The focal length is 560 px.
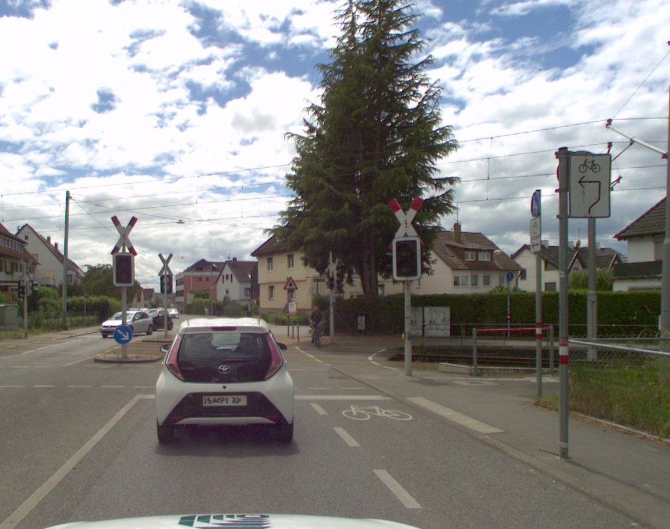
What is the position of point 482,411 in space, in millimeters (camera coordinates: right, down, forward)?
(2035, 2131, 8618)

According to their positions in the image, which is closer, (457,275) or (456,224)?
(457,275)

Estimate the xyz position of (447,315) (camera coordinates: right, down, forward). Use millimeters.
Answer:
(4808, 2348, 26987)

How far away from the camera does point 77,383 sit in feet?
35.4

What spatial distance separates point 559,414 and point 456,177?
21104 millimetres

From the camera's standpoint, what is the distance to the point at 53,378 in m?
11.6

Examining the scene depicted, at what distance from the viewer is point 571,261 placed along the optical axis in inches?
2856

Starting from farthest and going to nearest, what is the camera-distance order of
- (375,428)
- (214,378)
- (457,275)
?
1. (457,275)
2. (375,428)
3. (214,378)

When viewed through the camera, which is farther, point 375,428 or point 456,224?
point 456,224

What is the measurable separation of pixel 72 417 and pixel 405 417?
474 centimetres

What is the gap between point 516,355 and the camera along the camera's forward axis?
23.0m

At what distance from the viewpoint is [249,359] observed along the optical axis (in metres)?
6.09

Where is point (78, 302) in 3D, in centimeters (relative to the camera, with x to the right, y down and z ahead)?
(-2478, 349, 4963)

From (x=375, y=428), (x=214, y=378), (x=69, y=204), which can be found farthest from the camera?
(x=69, y=204)

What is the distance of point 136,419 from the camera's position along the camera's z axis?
7.42 meters

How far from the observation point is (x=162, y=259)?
28245 mm

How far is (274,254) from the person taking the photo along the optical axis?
55180 millimetres

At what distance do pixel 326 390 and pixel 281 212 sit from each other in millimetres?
17215

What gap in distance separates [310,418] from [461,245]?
5696 cm

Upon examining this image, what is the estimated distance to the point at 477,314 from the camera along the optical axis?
27.1m

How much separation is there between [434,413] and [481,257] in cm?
5716

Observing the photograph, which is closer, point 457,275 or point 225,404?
point 225,404

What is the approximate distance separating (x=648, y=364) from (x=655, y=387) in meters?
1.21
